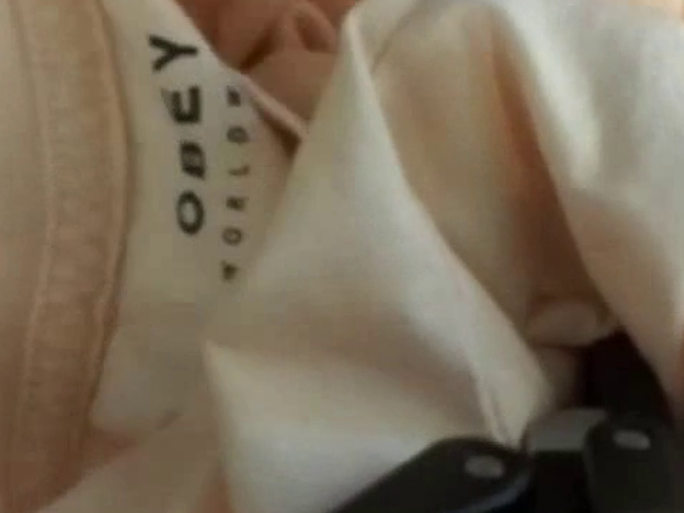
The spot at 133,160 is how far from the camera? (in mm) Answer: 164 mm
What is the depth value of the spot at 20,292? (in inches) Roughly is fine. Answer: 7 in
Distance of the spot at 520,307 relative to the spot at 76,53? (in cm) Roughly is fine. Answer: 8 cm
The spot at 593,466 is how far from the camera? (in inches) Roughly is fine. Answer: 5 in
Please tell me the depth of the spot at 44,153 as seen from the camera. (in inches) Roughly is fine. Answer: 6 in
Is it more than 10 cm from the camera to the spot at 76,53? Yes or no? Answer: Yes
